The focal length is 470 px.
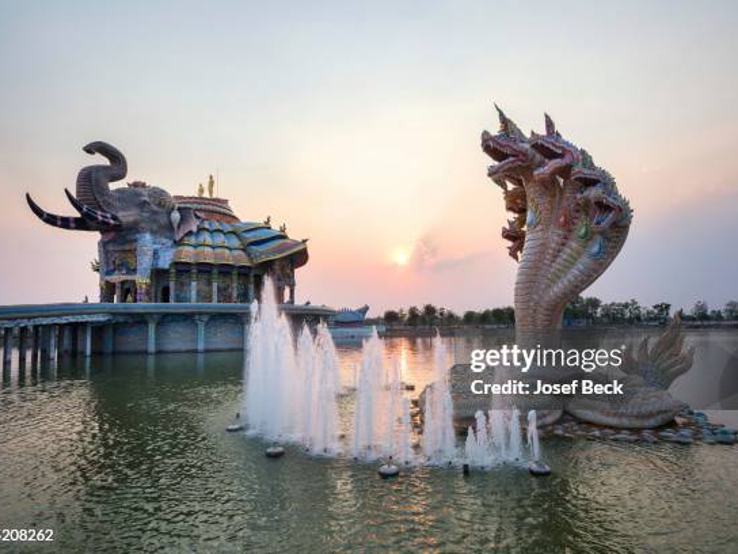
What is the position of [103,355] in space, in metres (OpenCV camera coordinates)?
(-20.69, 6.10, 37.43)

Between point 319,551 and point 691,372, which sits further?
point 691,372

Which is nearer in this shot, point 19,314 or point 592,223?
point 592,223

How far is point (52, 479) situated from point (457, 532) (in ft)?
26.7

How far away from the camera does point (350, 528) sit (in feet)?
24.3

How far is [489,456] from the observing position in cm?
1064

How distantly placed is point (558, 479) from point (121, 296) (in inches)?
1686

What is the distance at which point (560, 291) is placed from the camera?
1368 centimetres

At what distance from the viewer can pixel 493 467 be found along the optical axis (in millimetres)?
9972

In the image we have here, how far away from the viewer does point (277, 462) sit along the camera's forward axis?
35.3 ft

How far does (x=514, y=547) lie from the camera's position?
675 centimetres

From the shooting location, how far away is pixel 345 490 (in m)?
8.95

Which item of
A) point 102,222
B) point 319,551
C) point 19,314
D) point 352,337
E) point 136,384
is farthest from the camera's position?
point 352,337

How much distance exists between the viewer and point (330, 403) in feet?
43.5

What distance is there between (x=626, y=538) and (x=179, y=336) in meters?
38.3

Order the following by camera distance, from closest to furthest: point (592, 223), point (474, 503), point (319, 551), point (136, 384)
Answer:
point (319, 551), point (474, 503), point (592, 223), point (136, 384)

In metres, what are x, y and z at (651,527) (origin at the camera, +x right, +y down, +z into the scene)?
(4.40, 3.90, 7.27)

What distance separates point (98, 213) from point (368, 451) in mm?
36251

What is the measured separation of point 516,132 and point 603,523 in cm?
1074

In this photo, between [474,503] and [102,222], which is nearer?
[474,503]

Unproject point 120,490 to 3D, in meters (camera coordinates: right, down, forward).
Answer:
(-4.71, 4.05, 9.07)

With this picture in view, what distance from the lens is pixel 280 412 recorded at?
1473 cm

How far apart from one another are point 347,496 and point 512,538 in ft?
9.93
